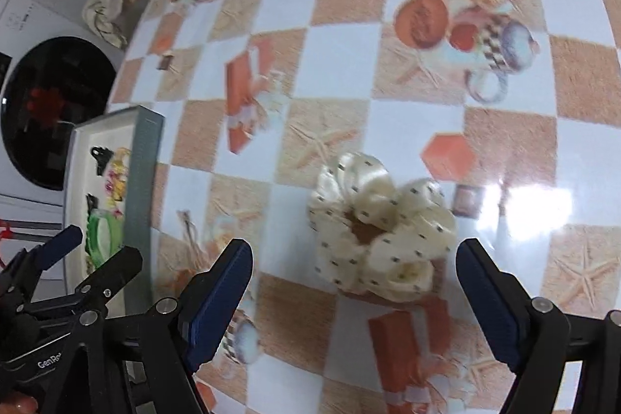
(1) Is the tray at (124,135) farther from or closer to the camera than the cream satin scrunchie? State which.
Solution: Farther.
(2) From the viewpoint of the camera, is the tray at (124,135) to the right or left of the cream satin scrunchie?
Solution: Left.
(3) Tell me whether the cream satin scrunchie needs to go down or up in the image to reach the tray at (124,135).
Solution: Up.
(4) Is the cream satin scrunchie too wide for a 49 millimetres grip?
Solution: Yes.
